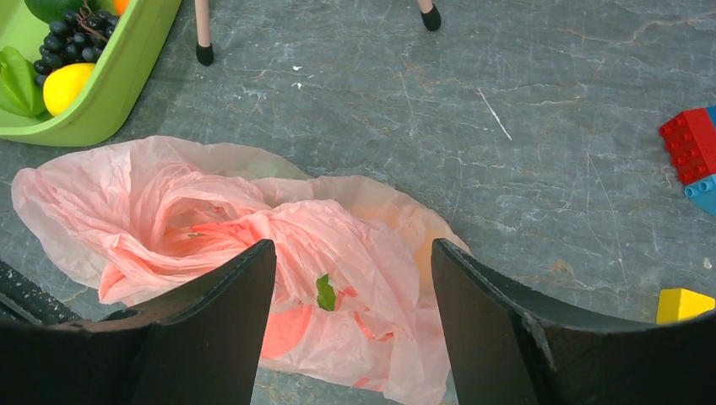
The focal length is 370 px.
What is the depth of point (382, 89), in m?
0.408
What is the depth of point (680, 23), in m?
0.392
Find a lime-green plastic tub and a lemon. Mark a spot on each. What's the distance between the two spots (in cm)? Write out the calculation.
Lime-green plastic tub: pixel (90, 121), depth: about 37.7 cm
Lemon: pixel (66, 80), depth: about 37.5 cm
Gap across the image: about 4.9 cm
Depth gap = 37.7 - 37.5 = 0.2 cm
Straight-line distance = sqrt(gap across the image^2 + depth gap^2) = sqrt(4.9^2 + 0.2^2) = 4.9 cm
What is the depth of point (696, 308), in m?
0.289
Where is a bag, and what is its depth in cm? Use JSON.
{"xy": [143, 210], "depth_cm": 21.1}
